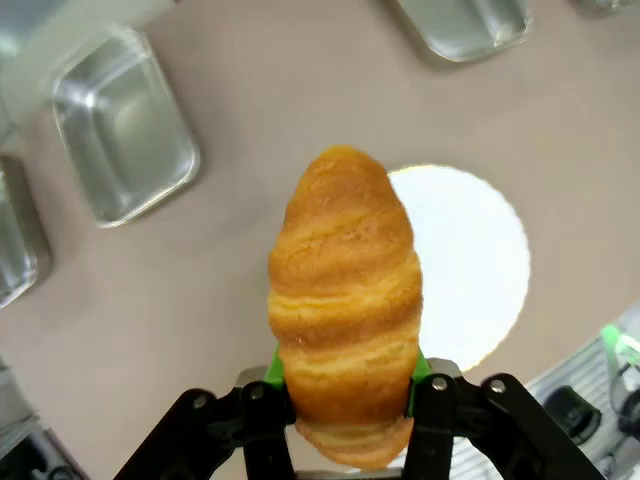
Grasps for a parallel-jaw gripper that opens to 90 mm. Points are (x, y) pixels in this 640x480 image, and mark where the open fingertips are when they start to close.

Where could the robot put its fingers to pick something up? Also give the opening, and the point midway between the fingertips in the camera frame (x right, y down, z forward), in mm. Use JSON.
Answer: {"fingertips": [[135, 193], [152, 226]], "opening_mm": 38, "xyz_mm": [-178, -36, 336]}

